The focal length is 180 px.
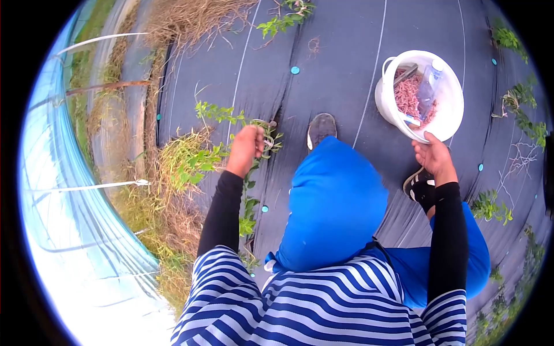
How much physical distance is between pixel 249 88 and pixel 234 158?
1.250 feet

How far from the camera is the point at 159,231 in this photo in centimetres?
96.8

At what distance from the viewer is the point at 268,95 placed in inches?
23.66

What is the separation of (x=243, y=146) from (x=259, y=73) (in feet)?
1.213

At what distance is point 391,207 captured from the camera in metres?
0.642

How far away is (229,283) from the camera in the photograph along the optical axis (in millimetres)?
214

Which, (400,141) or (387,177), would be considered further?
(387,177)

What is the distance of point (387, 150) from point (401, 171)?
0.102 meters

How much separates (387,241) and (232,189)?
0.694m

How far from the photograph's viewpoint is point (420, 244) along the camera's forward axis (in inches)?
23.00

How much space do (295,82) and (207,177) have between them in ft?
1.920

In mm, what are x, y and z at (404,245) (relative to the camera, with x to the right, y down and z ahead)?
(520, 309, 627)

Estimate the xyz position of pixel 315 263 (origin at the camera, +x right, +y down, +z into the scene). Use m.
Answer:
(0.049, 0.159, 0.293)

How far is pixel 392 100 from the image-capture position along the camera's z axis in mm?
344

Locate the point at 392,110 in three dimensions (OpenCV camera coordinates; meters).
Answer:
(0.257, -0.164, 0.364)

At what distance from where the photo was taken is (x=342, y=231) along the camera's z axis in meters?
0.222

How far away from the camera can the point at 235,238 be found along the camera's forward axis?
370 mm

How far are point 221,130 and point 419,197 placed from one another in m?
0.798

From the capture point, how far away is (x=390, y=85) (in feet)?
1.080
